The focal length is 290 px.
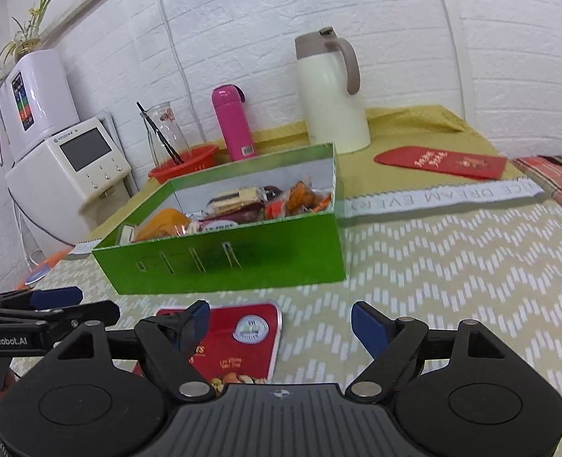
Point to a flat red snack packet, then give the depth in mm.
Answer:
[238,342], 209 mm

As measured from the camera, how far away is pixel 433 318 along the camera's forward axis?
18.3 cm

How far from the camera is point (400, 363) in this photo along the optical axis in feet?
0.21

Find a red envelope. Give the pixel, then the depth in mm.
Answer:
(440, 160), 409 mm

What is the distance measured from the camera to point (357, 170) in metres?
0.47

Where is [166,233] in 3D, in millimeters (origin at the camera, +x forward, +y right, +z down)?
(314, -129, 5)

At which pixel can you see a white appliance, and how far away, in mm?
(81, 162), 653 mm

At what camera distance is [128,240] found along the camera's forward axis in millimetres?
319

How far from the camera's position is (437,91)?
21.77 inches

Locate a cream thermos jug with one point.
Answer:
(333, 95)

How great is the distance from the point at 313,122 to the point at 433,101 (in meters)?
0.30

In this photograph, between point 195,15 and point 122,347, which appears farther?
point 195,15

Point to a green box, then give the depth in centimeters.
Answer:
(223, 268), 26.1 centimeters

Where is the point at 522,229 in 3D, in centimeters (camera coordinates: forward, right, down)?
(22.2, 24.4, 0.0)

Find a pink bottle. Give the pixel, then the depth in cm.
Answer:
[232,123], 62.0 cm

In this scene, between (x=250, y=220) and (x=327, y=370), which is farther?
(x=250, y=220)

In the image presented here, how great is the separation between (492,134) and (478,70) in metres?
0.16

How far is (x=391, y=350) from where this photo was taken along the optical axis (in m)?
0.07

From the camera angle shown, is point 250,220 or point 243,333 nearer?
point 243,333

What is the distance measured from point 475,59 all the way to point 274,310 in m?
0.69

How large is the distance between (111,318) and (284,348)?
0.13 metres

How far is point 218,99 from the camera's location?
597mm

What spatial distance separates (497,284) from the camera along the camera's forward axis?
18.4 cm
